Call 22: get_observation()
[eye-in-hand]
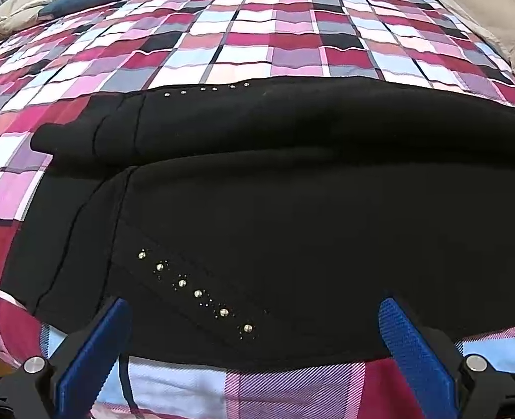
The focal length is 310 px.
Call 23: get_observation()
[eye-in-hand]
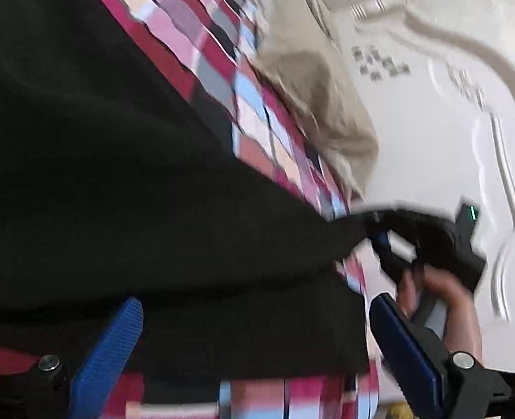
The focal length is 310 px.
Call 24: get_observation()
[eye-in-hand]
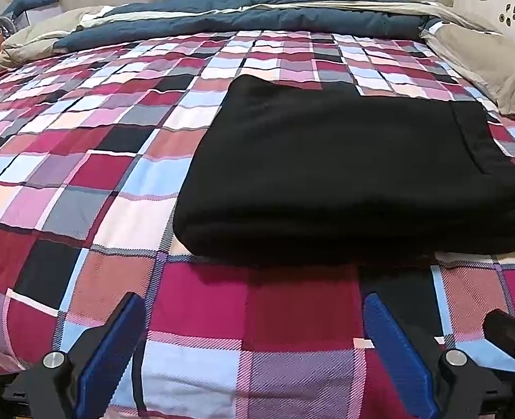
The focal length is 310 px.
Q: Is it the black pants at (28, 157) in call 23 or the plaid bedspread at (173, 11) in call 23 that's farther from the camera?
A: The plaid bedspread.
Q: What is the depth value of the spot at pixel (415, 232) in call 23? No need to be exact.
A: 0.28 m.
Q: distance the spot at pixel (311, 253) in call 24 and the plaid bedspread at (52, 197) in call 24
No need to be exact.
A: 0.25 m.
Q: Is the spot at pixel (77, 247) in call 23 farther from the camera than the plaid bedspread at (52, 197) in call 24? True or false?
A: False.
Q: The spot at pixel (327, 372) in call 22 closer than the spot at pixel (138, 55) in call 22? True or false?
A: True.
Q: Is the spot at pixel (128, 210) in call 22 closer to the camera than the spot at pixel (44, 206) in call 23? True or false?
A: False.
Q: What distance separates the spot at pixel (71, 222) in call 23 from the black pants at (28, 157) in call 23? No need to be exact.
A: 0.03 m.
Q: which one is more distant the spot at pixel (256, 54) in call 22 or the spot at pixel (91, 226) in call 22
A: The spot at pixel (256, 54) in call 22.
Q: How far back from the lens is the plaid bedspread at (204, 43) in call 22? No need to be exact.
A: 0.39 m.
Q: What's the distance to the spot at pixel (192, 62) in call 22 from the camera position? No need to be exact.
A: 0.35 m.
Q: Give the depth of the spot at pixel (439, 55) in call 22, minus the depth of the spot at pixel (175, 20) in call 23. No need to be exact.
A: 0.13 m.
